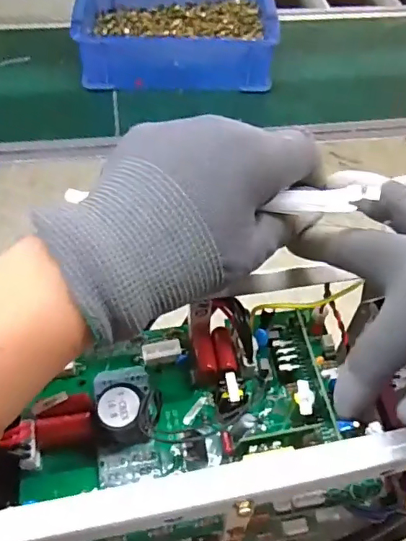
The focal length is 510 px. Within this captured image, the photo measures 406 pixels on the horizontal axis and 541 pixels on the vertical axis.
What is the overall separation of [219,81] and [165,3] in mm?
204

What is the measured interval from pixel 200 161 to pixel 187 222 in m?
0.03

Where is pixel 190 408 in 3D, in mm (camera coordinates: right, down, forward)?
(-7, 77, 284)

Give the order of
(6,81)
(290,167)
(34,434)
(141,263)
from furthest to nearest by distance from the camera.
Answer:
(6,81), (34,434), (290,167), (141,263)

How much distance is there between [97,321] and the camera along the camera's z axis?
0.19m

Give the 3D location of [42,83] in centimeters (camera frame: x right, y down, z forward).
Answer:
(-25.6, -30.0, 84.0)

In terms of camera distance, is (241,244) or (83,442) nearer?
(241,244)

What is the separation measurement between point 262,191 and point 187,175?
0.115ft

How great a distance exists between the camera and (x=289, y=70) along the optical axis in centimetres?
79.5

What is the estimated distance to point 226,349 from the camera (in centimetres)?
28.6

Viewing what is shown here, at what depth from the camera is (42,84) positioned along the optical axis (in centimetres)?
84.0

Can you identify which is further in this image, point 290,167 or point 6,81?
point 6,81

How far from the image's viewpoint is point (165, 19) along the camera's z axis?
2.668ft

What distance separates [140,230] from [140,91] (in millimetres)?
632

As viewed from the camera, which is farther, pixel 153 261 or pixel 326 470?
pixel 326 470

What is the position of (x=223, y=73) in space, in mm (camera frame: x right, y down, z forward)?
(30, -288, 752)

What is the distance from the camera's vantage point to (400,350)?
20.4cm

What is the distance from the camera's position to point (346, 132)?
0.74 meters

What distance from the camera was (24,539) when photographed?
203 millimetres

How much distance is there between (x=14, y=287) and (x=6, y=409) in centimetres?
4.6

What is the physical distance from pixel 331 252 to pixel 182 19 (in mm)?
694

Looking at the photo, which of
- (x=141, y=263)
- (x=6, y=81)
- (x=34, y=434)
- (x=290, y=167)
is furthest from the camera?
(x=6, y=81)

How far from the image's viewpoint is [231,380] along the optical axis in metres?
0.27
